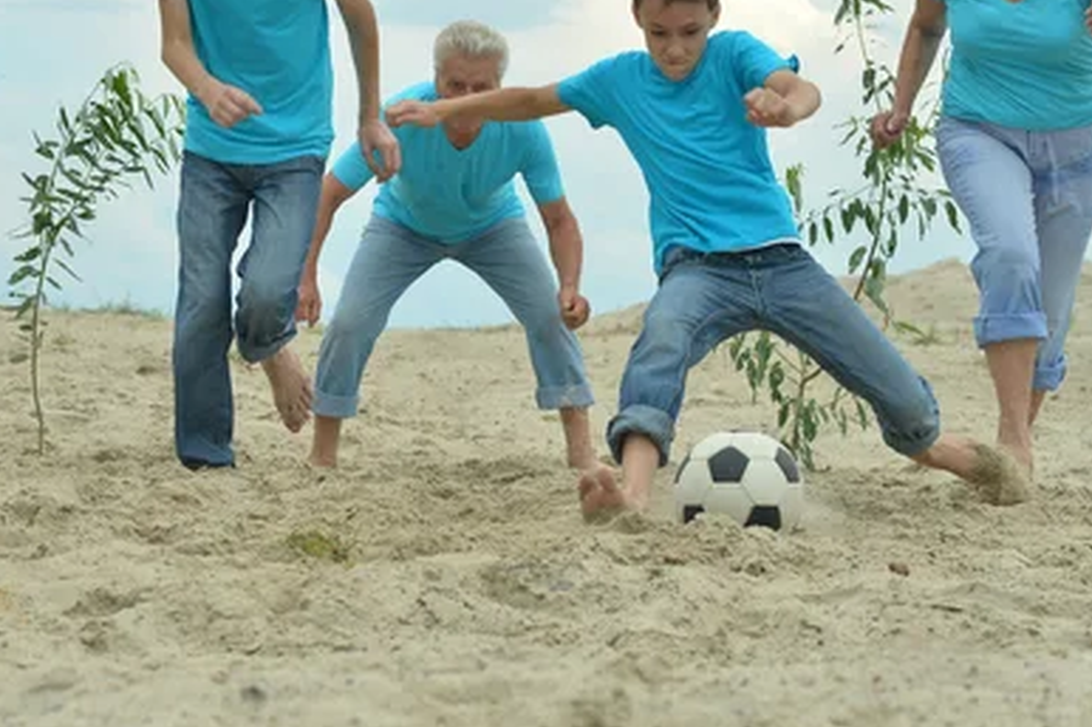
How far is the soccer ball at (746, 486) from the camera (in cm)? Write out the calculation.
Edge pixels: (672, 484), (804, 484)
True size ≈ 36.6 cm
Apparent size = 804 - 672 = 132 px
Focal length ≈ 2010 px
Depth = focal length × true size / apparent size = 2010 × 36.6 / 132 = 557.3 cm
